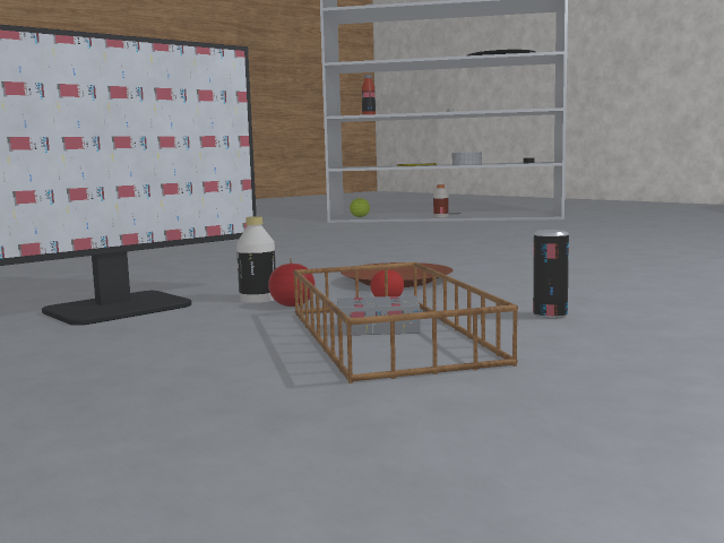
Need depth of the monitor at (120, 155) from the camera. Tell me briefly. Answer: The distance from the camera to the monitor at (120, 155) is 1.28 m.
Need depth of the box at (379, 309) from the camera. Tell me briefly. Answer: The distance from the camera to the box at (379, 309) is 1.06 m.
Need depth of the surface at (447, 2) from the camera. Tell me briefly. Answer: The distance from the camera to the surface at (447, 2) is 2.67 m.
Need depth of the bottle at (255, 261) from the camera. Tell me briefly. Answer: The distance from the camera to the bottle at (255, 261) is 1.32 m.
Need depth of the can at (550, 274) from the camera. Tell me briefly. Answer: The distance from the camera to the can at (550, 274) is 1.12 m.
